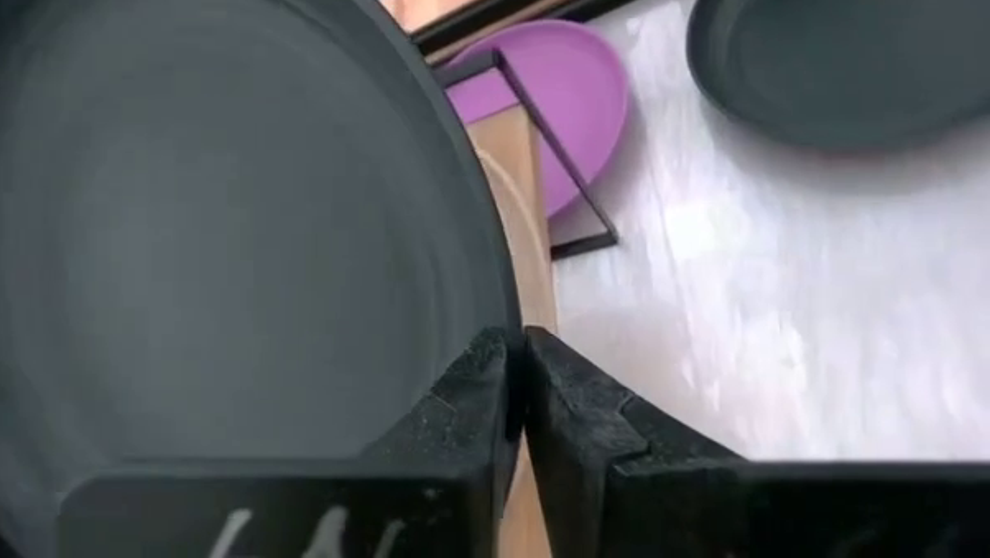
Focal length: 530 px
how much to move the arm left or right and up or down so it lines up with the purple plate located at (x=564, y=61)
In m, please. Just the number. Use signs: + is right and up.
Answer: [+0.059, +0.064]
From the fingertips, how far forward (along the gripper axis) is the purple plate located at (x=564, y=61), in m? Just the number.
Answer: 0.318
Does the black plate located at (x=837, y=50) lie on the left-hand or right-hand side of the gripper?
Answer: right
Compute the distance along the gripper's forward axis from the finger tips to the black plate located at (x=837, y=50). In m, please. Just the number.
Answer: 0.222
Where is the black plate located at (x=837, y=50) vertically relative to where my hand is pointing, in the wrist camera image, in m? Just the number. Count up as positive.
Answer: +0.069
